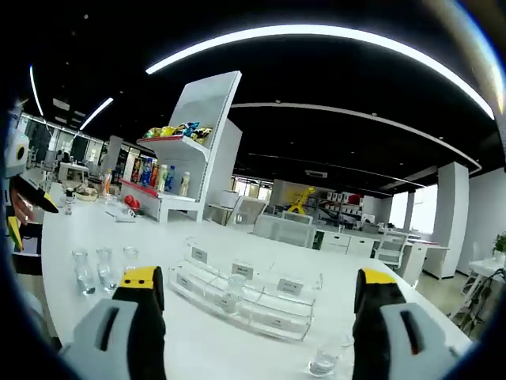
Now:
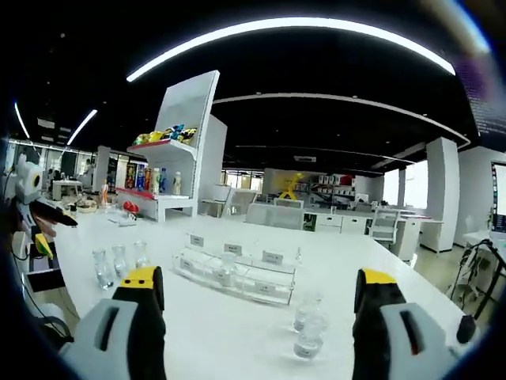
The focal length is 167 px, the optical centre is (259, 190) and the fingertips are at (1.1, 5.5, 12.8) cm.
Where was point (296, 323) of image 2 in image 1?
[314, 365]
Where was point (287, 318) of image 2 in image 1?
[300, 356]
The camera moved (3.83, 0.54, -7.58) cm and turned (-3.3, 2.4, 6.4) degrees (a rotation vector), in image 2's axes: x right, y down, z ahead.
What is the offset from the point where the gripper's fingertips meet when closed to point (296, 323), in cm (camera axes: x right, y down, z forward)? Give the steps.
Same point in image 1: (314, 365)
Lens distortion: too large to triangulate
Depth ~ 23.0 cm
Right of the camera ~ 6.8 cm
Down from the camera ~ 24.3 cm
Offset = (right, down, depth) - fingertips = (6.8, 24.3, 23.0) - (1.1, 5.5, 12.8) = (5.7, 18.8, 10.2) cm
If I closed now, would that point be between the fingertips? no
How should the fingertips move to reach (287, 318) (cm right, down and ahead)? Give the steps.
Same point in image 1: (300, 356)
Lens distortion: too large to triangulate
Depth ~ 27.2 cm
Right of the camera ~ 5.8 cm
Down from the camera ~ 26.8 cm
Offset = (right, down, depth) - fingertips = (5.8, 26.8, 27.2) - (1.1, 5.5, 12.8) = (4.7, 21.3, 14.4) cm
If I closed now, would that point be between the fingertips? no
